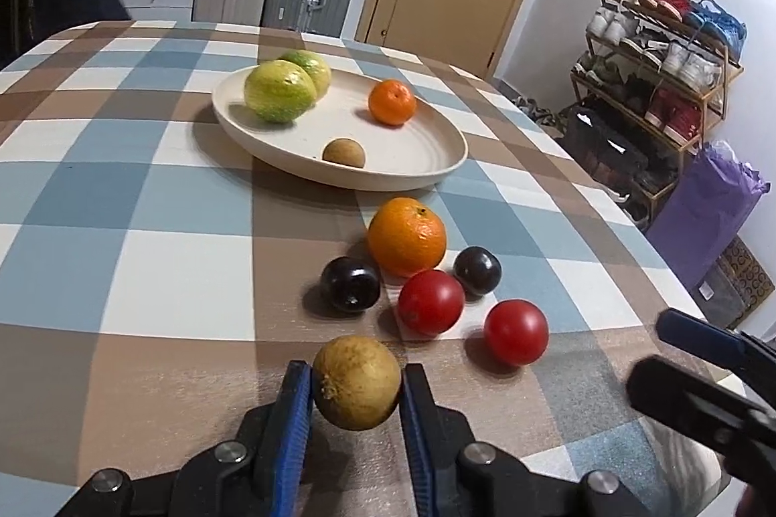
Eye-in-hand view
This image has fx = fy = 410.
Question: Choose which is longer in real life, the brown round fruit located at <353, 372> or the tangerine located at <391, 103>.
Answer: tangerine

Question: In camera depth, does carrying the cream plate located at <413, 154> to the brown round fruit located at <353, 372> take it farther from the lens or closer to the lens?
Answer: closer

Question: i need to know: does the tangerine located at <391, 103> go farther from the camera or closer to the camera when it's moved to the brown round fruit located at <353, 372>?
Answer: closer

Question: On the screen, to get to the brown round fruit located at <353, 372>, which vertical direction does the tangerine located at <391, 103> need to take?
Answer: down

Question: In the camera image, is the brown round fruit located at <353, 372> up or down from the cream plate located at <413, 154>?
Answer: down

